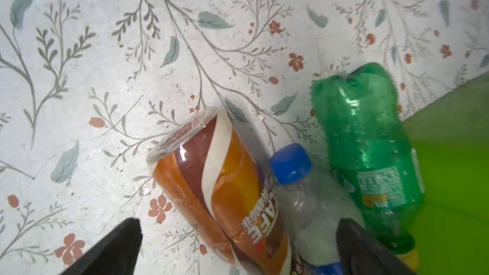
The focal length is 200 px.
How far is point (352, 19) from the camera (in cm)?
21.3
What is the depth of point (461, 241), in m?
0.150
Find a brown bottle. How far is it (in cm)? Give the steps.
Pixel: (221, 188)
Endpoints: (202, 240), (273, 192)
Apparent span = √((273 − 202)² + (240 − 192)²) = 86 px
Actual span ≈ 5.1 cm
Distance from the camera = focal length × actual span ÷ apparent span = 200 × 5.1 ÷ 86 = 11.9 cm
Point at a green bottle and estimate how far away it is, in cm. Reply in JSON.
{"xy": [369, 150], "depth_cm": 14.8}
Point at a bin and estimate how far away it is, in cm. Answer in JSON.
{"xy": [480, 172], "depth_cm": 13.2}
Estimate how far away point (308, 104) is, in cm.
19.6
